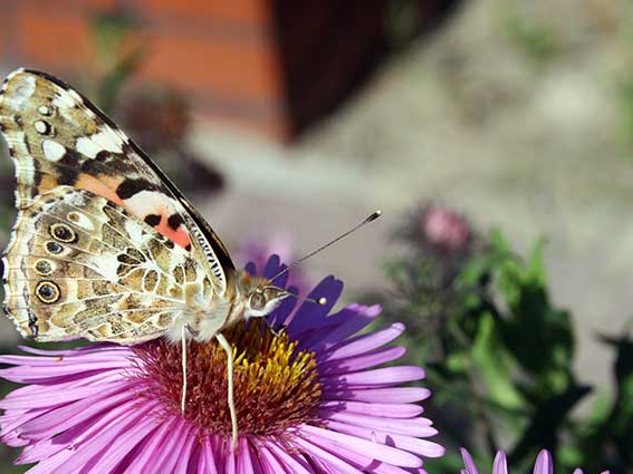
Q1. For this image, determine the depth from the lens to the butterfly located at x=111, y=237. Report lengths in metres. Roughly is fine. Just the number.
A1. 0.21

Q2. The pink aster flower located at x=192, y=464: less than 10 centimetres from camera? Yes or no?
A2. No.

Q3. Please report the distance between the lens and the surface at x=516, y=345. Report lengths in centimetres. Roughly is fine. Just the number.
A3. 22

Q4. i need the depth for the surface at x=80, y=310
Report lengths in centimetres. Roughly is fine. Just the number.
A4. 20

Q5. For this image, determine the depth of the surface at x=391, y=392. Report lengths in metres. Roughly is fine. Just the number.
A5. 0.19

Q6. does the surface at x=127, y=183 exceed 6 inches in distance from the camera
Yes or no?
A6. Yes.

